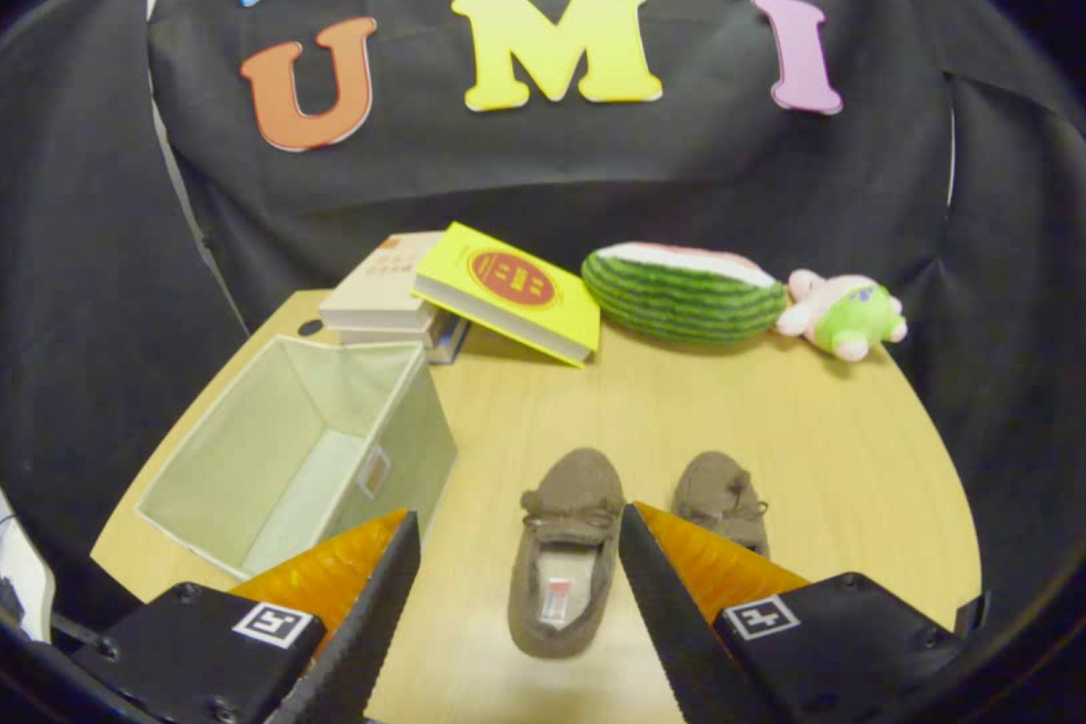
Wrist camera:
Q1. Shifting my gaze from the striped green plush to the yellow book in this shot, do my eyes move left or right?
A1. left

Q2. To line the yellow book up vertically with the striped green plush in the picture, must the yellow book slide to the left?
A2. no

